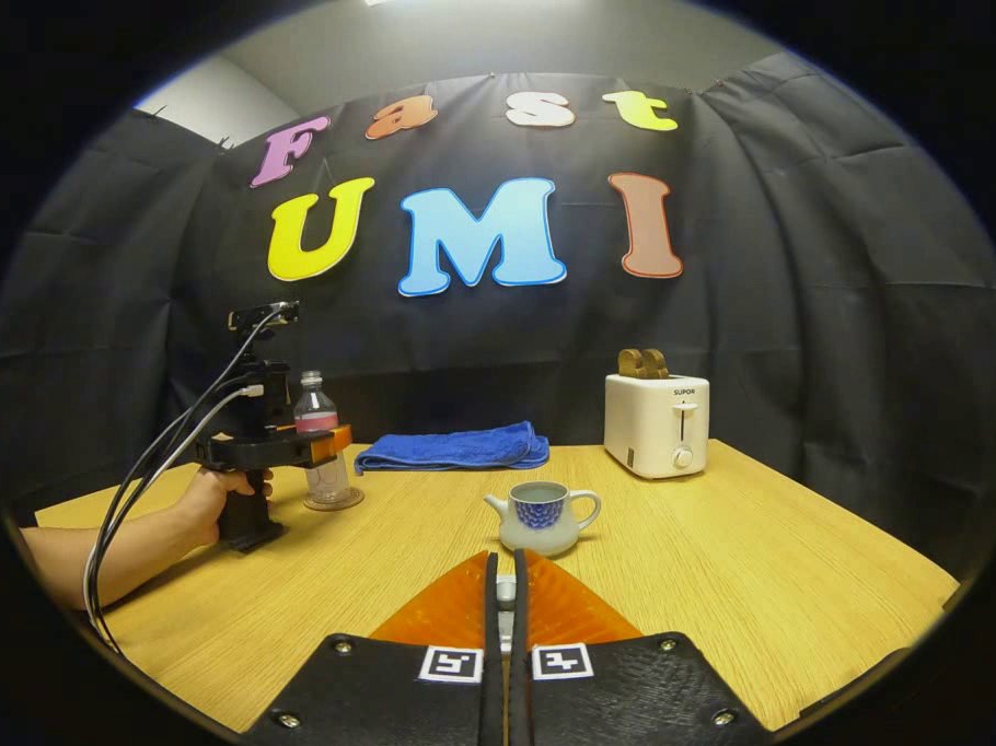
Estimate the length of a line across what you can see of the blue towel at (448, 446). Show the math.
Actual span ≈ 33.9 cm
Edges: (365, 449), (548, 444)
Span in the image = √((548 − 365)² + (449 − 444)²) = 183 px
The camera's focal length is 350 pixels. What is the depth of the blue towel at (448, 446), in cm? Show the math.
Distance from the camera = focal length × actual span / span in the image = 350 × 33.9 / 183 = 64.8 cm
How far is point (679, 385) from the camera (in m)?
0.446
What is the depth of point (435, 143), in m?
0.647
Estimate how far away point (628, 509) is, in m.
0.389
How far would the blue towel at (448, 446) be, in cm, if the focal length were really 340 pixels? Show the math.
Distance from the camera = focal length × actual span / span in the image = 340 × 33.9 / 183 = 63.0 cm
